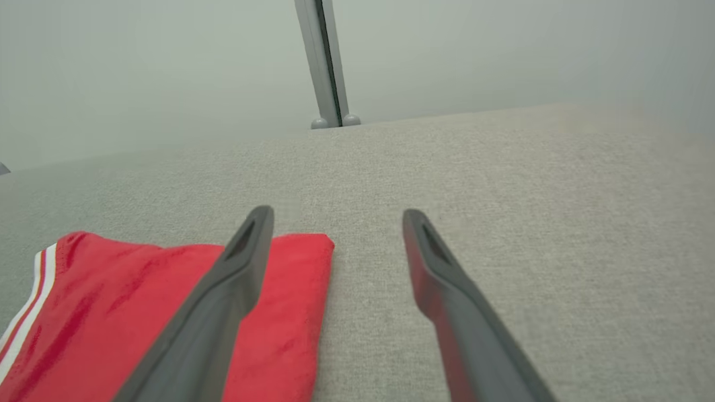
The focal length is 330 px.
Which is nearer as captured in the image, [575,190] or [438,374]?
[438,374]

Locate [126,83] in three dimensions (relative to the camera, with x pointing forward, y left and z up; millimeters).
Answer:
(680, 503, 257)

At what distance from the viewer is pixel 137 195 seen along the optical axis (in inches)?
13.85

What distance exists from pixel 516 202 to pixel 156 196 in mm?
352

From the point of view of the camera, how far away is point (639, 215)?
243mm

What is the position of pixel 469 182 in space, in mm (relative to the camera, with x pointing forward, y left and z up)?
(294, -99, 17)

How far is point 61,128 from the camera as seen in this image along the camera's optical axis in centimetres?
76.4

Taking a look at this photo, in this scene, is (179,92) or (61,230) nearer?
(61,230)

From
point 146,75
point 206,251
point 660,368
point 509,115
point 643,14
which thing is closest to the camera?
point 660,368

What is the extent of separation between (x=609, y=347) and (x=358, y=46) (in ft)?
1.933

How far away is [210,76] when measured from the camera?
2.175 feet

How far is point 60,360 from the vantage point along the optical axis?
0.179 metres

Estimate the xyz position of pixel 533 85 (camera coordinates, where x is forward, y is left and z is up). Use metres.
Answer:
(0.641, -0.337, 0.224)

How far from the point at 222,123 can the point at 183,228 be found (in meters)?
0.505

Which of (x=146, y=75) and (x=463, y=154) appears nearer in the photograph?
(x=463, y=154)

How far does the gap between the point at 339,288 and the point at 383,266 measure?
0.113 feet

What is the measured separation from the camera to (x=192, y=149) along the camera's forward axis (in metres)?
0.441

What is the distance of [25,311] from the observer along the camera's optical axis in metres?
0.200

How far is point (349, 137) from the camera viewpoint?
15.96 inches

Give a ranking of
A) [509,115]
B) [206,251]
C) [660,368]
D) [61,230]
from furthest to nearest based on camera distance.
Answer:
[509,115] > [61,230] > [206,251] > [660,368]

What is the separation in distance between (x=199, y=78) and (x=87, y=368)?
2.065 feet

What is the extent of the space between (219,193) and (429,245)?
288 millimetres

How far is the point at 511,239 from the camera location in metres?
0.239
